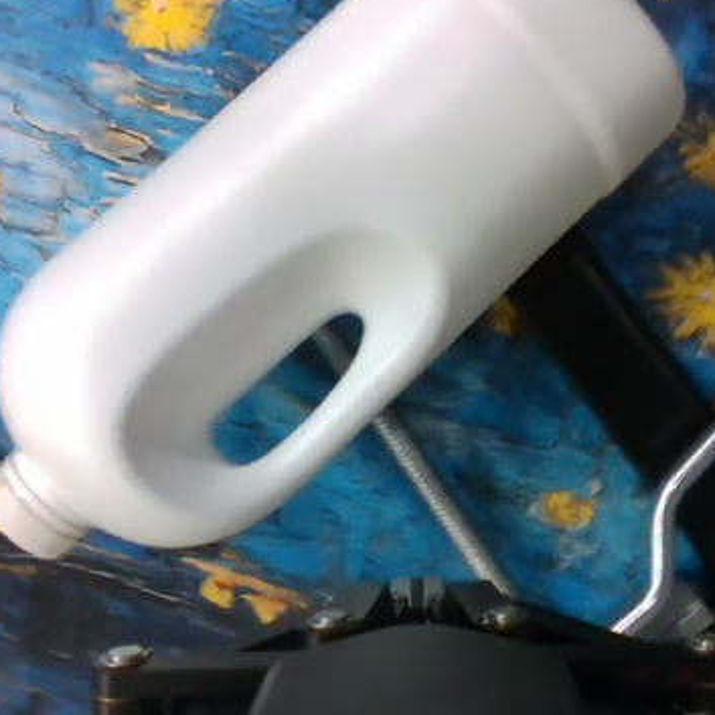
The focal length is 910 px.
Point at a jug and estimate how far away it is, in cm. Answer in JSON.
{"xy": [466, 106], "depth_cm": 31.8}
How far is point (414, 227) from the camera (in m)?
0.321
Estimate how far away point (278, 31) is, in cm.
42.8
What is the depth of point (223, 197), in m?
0.312
